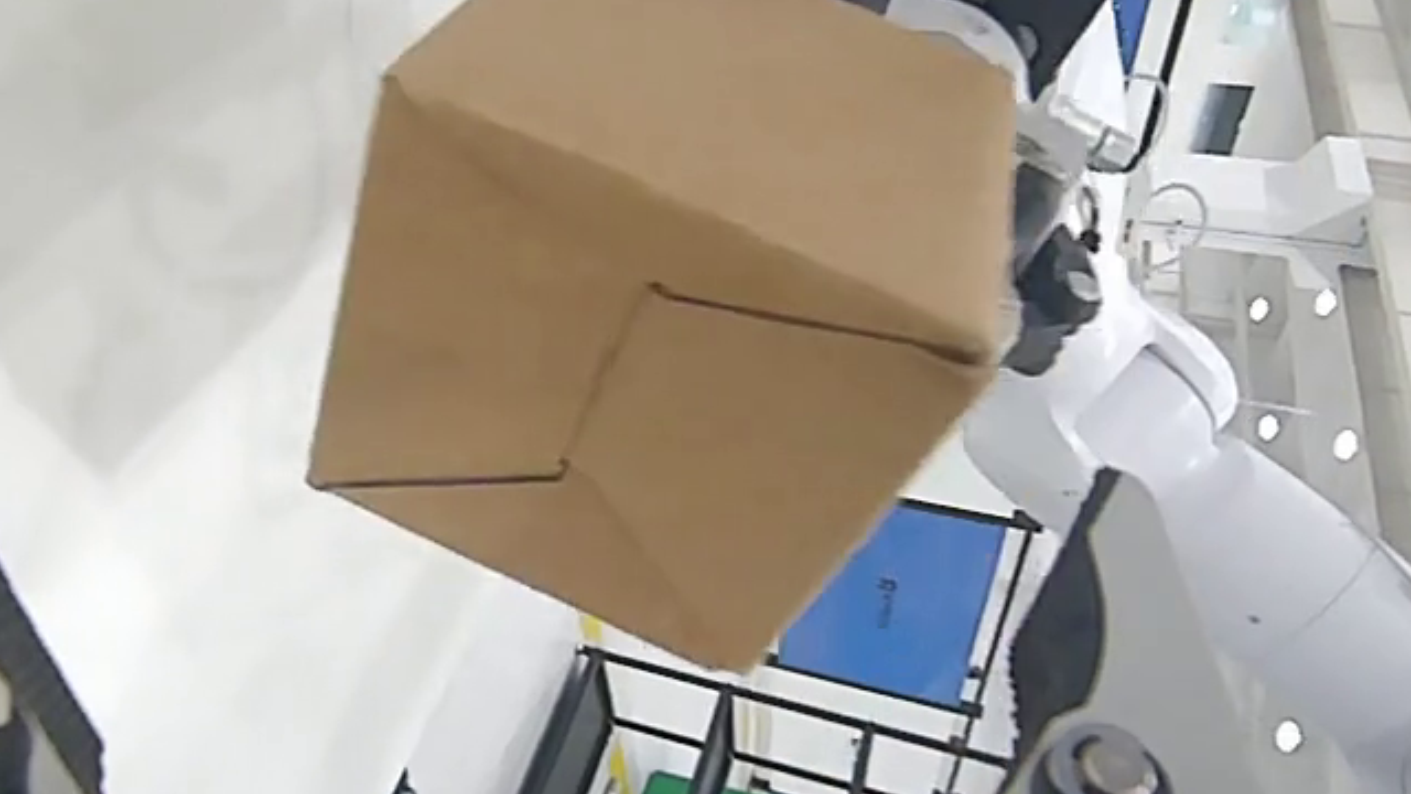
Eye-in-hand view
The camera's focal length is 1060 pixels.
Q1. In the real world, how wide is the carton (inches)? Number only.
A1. 3.3

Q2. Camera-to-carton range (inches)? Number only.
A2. 5.3

